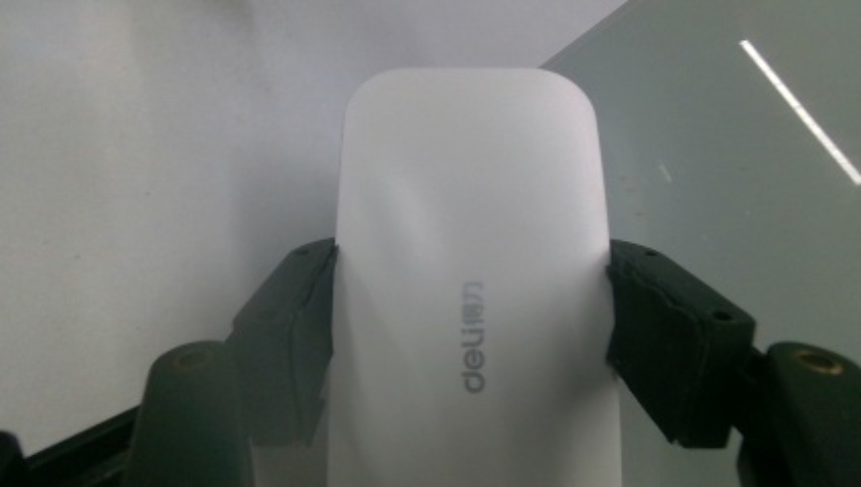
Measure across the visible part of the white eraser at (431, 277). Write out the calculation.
Physical size ≈ 5.1 cm
Edge pixels: (336, 277), (604, 277)
Size in the image = 604 − 336 = 268 px
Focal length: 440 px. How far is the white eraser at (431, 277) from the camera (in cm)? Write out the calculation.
Distance from the camera = focal length × physical size / size in the image = 440 × 5.1 / 268 = 8.4 cm
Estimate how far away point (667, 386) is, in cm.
6.9
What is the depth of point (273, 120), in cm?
17.0
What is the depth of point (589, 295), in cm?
8.2
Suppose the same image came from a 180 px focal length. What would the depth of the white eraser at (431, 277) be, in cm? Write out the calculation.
Distance from the camera = focal length × physical size / size in the image = 180 × 5.1 / 268 = 3.4 cm
